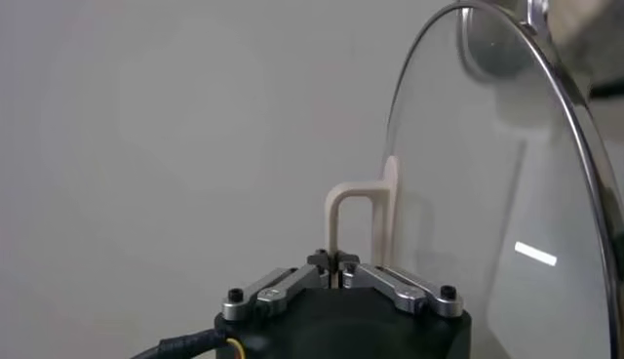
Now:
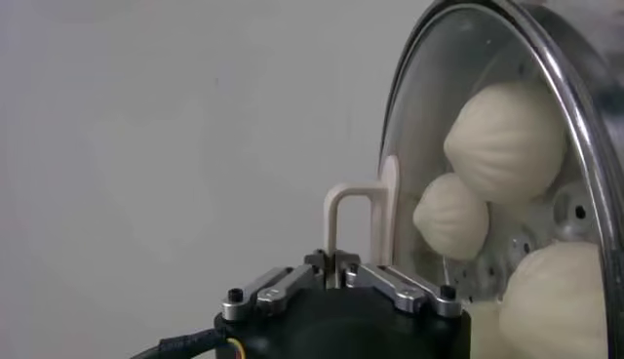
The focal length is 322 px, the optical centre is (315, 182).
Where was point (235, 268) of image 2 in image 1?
[279, 100]
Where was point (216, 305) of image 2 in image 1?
[256, 139]
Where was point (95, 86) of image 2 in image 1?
out of view
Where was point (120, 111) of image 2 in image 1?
out of view
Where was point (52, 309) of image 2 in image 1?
[95, 130]
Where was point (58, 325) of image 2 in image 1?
[100, 147]
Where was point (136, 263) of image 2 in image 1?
[180, 87]
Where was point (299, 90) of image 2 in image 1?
out of view
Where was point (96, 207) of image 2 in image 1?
[146, 22]
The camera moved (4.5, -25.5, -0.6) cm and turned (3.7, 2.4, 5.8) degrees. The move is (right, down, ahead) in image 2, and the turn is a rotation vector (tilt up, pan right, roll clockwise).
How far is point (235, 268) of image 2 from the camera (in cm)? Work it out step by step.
Match in image 1: (279, 100)
Lens distortion: small
Corrected for the turn = (279, 100) rotated by (-3.7, -2.4, -5.8) degrees = (259, 126)
Parallax in y = 126 - 268 = -142 px
Pixels from centre = 126 - 182 = -56 px
Depth = (focal length * move down - pixels from centre * move ahead) / parallax = (322 * (-25.5) - (-56) * (-0.6)) / (-142) = (-8211 - 33.6) / (-142) = -8244.6 / (-142) = 58.1 cm
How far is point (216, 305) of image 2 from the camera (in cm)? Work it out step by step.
Match in image 1: (256, 139)
Lens distortion: small
Corrected for the turn = (256, 139) rotated by (-3.7, -2.4, -5.8) degrees = (239, 167)
Parallax in y = 167 - 305 = -138 px
Pixels from centre = 167 - 182 = -15 px
Depth = (focal length * move down - pixels from centre * move ahead) / parallax = (322 * (-25.5) - (-15) * (-0.6)) / (-138) = (-8211 - 9) / (-138) = -8220 / (-138) = 59.6 cm
